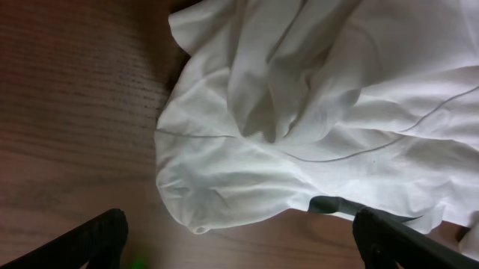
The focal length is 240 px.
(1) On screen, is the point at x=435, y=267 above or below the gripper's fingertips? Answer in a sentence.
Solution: In the 2D image, the point at x=435, y=267 is below the gripper's fingertips.
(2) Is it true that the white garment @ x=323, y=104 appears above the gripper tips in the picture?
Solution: Yes.
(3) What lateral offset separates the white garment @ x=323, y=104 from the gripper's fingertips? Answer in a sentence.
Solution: The lateral move that lines the hand up with the white garment @ x=323, y=104 is 0.027 m to the right.
